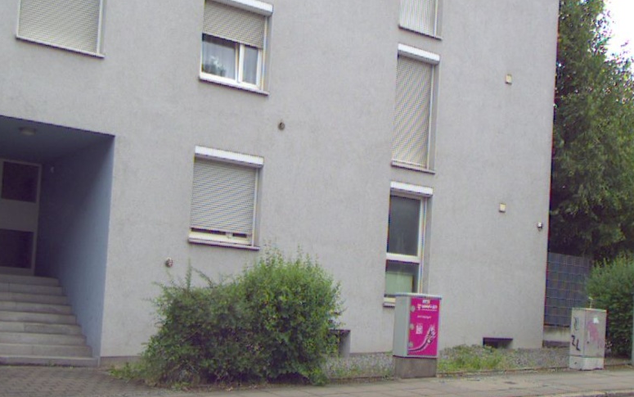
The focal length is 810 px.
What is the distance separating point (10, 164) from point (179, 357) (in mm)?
8879

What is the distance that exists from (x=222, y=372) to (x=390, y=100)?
7.69m

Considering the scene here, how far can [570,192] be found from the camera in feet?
66.3

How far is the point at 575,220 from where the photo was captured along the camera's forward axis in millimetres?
20680

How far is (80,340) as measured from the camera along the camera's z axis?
13.0m

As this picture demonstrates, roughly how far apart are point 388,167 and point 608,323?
567 centimetres

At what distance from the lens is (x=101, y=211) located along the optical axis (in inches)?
512

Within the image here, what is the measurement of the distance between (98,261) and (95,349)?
54.6 inches

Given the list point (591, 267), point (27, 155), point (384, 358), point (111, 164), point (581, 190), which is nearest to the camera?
point (111, 164)

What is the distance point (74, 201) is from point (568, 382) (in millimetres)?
8751

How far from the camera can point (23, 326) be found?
1286 centimetres

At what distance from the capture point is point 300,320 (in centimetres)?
1172

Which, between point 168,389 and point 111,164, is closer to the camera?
point 168,389

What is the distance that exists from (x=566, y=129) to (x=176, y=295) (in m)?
12.9

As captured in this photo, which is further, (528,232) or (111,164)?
(528,232)

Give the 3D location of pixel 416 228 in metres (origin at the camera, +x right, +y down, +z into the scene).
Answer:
(2.05, 0.63, 17.23)

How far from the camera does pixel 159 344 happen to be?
11.1 meters

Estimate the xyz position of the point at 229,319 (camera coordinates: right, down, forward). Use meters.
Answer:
(-1.24, 1.63, 11.13)

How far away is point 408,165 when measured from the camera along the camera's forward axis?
16956 millimetres

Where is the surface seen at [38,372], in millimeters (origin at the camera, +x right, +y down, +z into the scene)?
(-3994, 2371, 11041)

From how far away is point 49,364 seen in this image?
11662 millimetres

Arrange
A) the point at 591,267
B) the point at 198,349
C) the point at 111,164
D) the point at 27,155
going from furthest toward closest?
1. the point at 591,267
2. the point at 27,155
3. the point at 111,164
4. the point at 198,349
